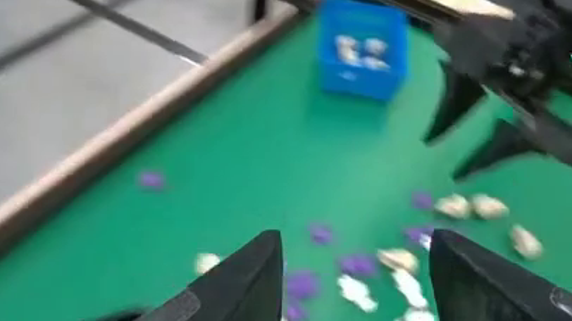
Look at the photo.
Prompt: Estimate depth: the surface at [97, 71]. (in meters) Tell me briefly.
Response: From the viewpoint of this photo, the surface at [97, 71] is 1.828 meters away.

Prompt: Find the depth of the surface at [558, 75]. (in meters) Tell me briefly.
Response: The camera is separated from the surface at [558, 75] by 0.339 meters.

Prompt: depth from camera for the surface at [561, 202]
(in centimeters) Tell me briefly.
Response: Along the camera's viewing axis, the surface at [561, 202] is 52.3 centimeters out.

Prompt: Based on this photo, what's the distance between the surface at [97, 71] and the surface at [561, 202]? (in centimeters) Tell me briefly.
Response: The distance separating the surface at [97, 71] and the surface at [561, 202] is roughly 172.7 centimeters.

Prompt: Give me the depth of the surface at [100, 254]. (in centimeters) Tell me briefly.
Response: The surface at [100, 254] appears at a camera distance of 42.8 centimeters.

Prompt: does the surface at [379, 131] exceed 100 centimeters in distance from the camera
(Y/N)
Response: N.

